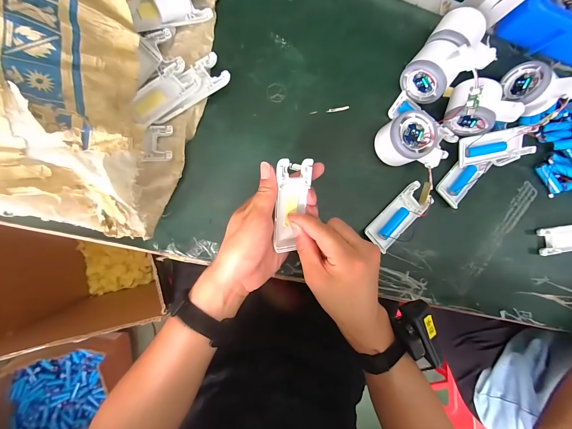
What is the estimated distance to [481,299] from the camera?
37.7 cm

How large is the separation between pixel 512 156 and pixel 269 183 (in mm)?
359

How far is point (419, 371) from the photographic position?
313 mm

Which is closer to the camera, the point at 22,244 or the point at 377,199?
the point at 377,199

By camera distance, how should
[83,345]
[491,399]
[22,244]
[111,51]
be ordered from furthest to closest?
[83,345], [22,244], [491,399], [111,51]

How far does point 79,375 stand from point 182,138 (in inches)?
40.18

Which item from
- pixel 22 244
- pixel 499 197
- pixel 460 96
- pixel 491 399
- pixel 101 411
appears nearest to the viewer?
pixel 101 411

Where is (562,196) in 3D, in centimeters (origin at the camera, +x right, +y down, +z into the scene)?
(43.3, -2.8, 41.1)

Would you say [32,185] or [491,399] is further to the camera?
[491,399]

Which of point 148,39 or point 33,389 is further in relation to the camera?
point 33,389

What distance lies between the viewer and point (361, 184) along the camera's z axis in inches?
14.04

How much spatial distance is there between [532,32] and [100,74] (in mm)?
548

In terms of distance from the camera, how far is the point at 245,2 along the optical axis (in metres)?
0.336

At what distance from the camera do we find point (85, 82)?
21.4 centimetres

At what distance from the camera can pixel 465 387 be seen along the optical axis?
2.041 feet

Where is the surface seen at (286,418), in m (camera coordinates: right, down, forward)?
(0.000, 0.264, 0.340)

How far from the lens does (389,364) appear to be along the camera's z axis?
283mm

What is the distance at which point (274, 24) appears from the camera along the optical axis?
343mm

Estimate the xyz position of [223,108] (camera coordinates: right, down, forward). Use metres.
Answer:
(-0.077, -0.131, 0.324)

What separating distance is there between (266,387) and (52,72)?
0.423 m

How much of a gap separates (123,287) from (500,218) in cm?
111.6

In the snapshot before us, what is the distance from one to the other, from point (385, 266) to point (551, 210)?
0.294 metres

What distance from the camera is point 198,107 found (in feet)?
1.036
